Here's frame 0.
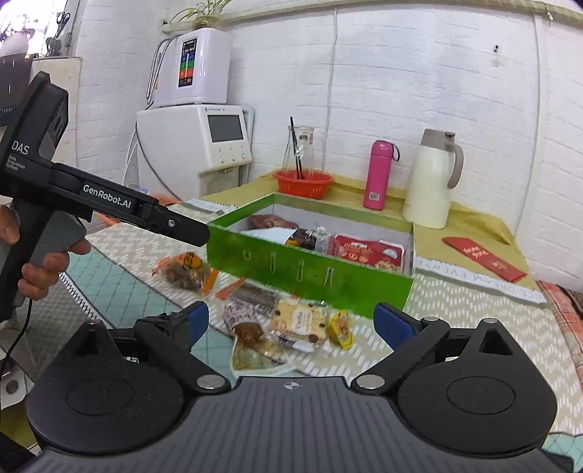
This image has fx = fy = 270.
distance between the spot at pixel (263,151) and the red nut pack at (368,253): 0.667 metres
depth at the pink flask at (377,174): 0.723 metres
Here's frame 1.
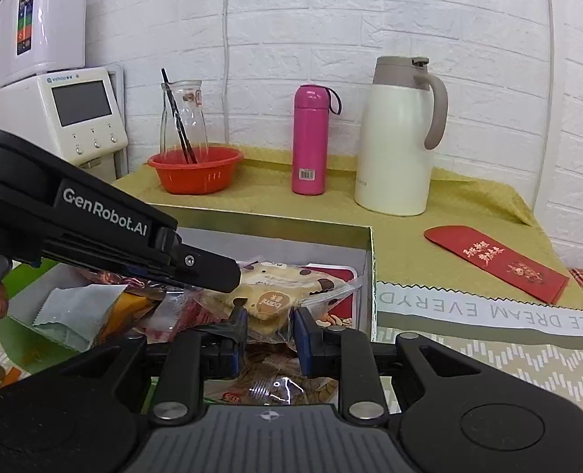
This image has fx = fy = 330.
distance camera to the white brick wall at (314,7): 0.533 metres
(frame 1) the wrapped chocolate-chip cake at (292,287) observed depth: 0.170 metres
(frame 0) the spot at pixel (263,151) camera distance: 0.963 metres
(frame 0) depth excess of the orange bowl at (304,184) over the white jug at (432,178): 0.118 metres
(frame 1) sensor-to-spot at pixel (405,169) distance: 0.500 metres
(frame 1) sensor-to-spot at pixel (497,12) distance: 0.431 metres
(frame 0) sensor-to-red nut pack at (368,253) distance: 0.442 metres
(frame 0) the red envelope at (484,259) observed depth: 0.487 metres
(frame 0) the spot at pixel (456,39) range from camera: 0.527 metres
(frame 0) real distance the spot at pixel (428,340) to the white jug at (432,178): 0.647 metres
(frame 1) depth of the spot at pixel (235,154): 0.647 metres
